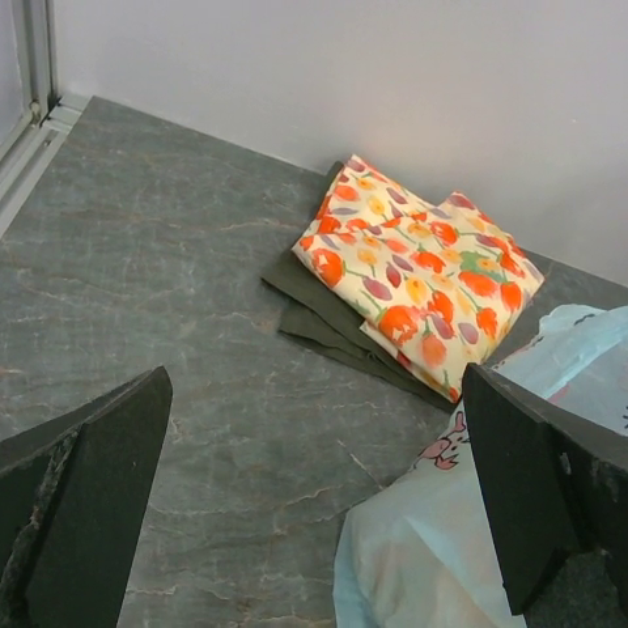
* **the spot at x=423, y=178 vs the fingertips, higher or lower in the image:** higher
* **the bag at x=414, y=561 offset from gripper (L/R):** 5.7 centimetres to the right
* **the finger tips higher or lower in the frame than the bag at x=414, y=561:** higher
